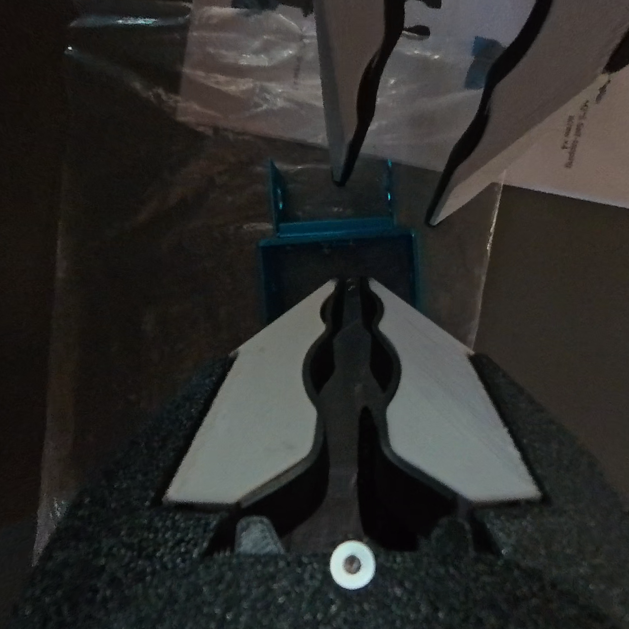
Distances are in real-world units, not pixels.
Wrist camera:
The direct distance between the spot at (516, 51) and the spot at (277, 251) works out to 10.2 centimeters.
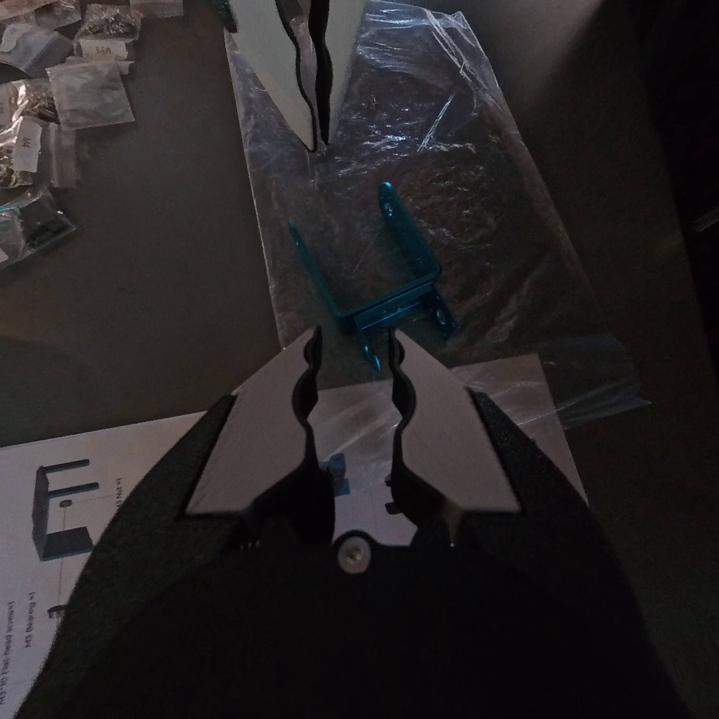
The direct distance between the spot at (427, 45) and the spot at (91, 406) works out to 31.4 centimeters.
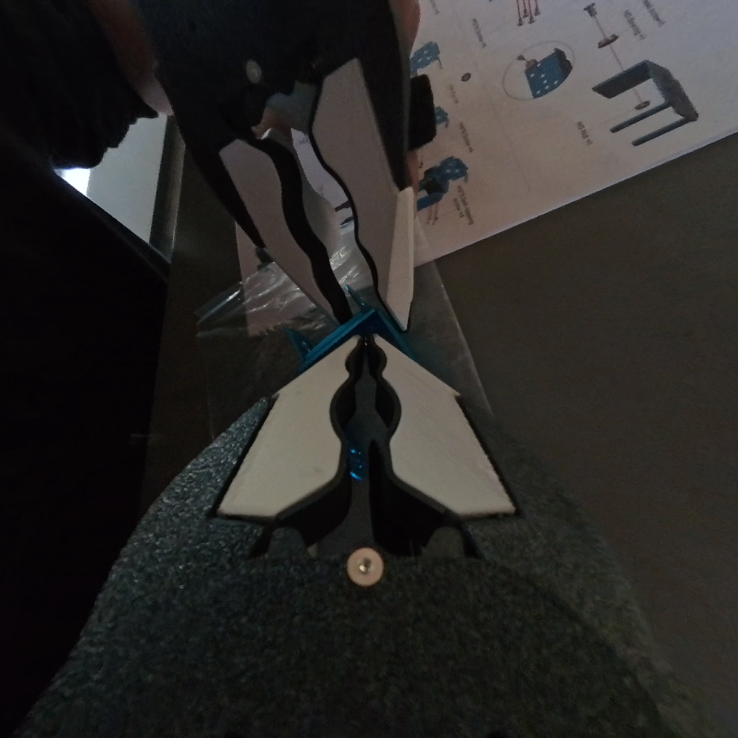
The direct distance between the spot at (283, 180) and the spot at (148, 479) works out to 23.0 centimeters.
